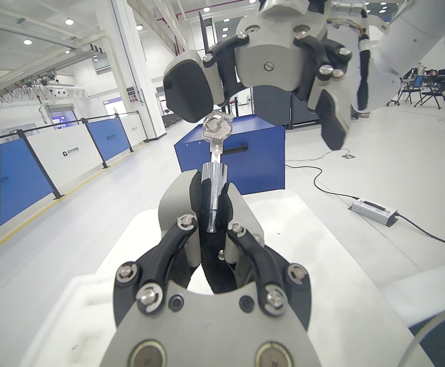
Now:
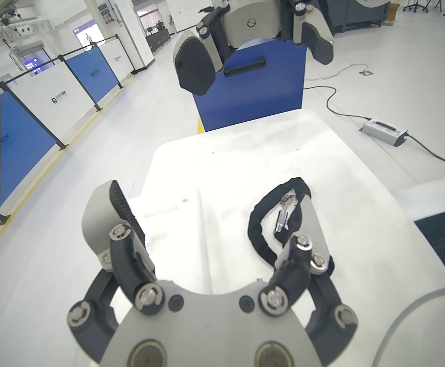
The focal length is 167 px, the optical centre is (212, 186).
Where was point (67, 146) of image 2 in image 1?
[63, 196]
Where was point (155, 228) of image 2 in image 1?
[91, 323]
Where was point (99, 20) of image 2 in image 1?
[125, 98]
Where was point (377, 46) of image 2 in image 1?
[356, 134]
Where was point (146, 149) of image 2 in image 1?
[137, 210]
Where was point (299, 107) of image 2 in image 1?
[282, 187]
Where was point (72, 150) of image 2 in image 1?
[66, 200]
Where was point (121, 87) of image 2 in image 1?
[131, 151]
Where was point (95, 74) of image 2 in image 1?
[111, 138]
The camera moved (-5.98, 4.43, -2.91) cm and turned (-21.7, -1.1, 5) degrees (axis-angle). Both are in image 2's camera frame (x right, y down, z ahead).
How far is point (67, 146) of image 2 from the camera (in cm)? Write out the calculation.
Match in image 1: (63, 196)
Lens distortion: too large to triangulate
Depth by eye ≈ 280.8 cm
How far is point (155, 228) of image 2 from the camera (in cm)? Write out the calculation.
Match in image 1: (91, 323)
Lens distortion: too large to triangulate
Depth by eye ≈ 37.4 cm
